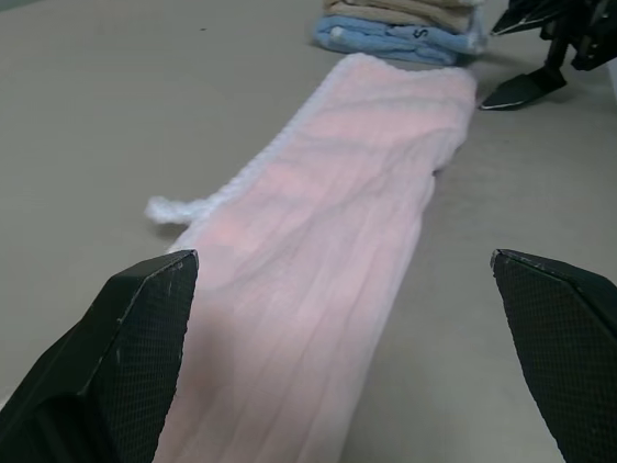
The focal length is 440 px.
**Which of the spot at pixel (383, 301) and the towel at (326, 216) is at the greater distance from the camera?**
The towel at (326, 216)

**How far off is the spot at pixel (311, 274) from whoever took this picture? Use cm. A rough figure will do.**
20 centimeters

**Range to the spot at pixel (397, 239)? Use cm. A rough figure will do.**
22 centimeters

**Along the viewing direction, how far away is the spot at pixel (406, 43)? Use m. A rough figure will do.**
0.44 meters

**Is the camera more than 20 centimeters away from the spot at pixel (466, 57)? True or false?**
True

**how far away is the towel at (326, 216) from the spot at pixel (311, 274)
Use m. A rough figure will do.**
0.04 meters

